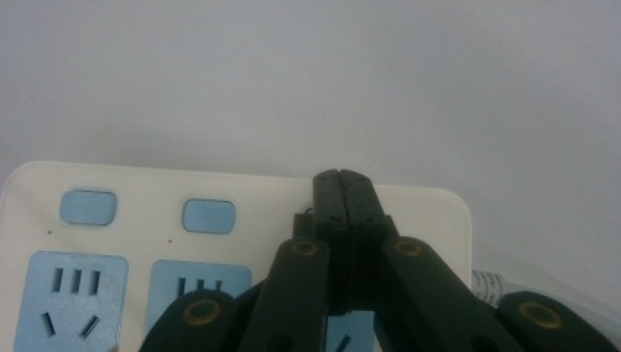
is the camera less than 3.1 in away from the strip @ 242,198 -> No
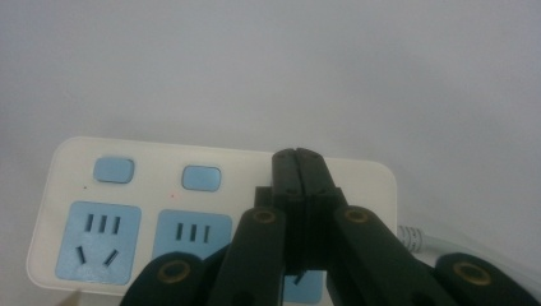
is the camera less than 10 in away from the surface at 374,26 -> Yes
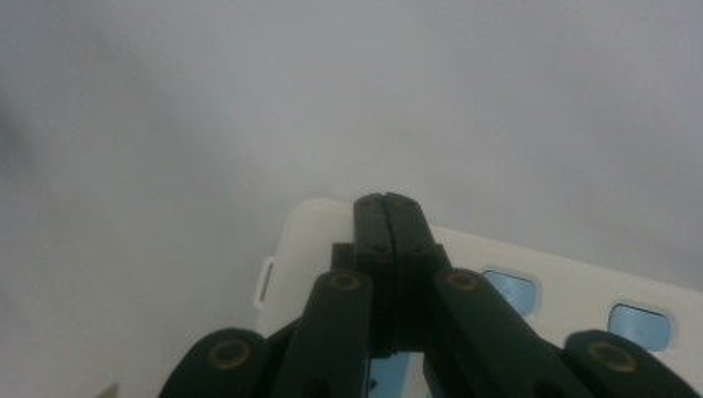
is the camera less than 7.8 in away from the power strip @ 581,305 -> Yes
